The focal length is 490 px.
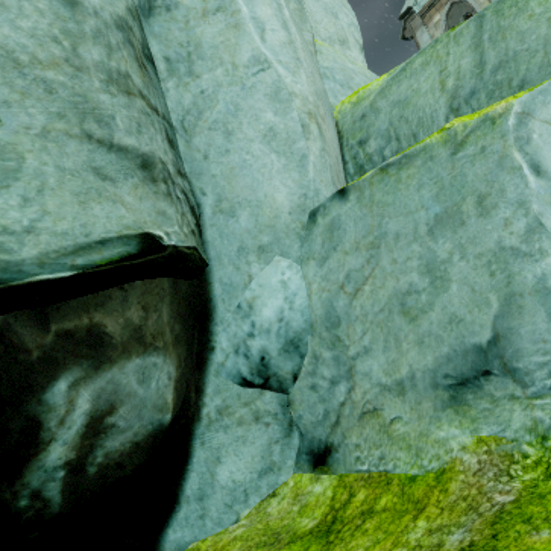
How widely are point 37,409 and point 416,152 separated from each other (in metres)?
1.43

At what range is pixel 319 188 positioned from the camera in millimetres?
1993

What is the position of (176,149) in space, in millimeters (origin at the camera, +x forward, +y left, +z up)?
(1830, 360, 461)

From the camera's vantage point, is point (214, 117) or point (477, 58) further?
point (477, 58)

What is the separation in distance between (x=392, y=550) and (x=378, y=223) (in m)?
1.03

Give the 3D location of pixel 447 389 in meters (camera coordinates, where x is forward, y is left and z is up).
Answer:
(1.49, -0.54, -0.36)

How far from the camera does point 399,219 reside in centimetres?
166

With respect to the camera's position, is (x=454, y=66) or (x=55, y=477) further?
(x=454, y=66)

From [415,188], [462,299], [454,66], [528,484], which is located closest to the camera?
[528,484]

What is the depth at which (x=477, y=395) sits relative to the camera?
1.42 meters

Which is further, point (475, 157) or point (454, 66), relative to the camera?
point (454, 66)

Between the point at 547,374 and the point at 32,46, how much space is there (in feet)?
5.26

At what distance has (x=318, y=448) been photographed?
1.87 metres

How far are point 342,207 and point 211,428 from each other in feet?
3.43

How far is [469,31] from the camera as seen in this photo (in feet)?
8.21

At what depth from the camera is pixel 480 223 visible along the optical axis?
146 centimetres

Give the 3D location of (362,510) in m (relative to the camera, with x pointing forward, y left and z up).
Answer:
(1.46, -0.27, -0.73)

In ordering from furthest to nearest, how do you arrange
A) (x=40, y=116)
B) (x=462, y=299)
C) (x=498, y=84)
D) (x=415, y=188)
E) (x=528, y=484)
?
(x=498, y=84)
(x=415, y=188)
(x=462, y=299)
(x=40, y=116)
(x=528, y=484)

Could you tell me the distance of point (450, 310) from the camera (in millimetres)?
1506

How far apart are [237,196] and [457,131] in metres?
0.86

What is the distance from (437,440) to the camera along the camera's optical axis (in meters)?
1.44

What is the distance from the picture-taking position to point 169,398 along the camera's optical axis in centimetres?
179

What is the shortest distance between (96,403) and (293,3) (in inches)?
102
